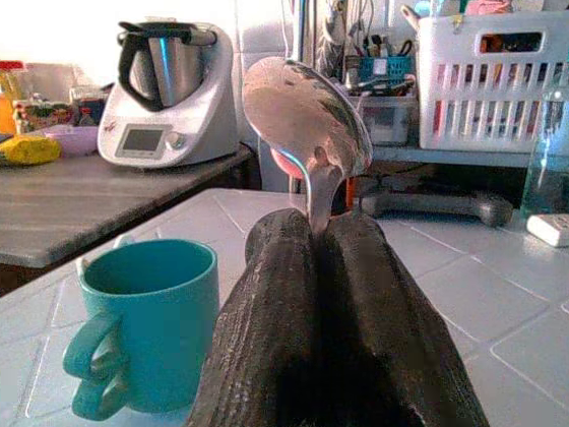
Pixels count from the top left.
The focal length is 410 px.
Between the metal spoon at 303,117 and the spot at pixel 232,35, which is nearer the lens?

metal spoon at 303,117

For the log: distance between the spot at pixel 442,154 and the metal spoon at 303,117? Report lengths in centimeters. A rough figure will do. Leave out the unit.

56

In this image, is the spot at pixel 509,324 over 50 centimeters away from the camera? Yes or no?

No

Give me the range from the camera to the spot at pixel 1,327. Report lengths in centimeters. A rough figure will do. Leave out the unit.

36

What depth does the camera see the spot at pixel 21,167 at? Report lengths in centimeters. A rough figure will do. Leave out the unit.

99

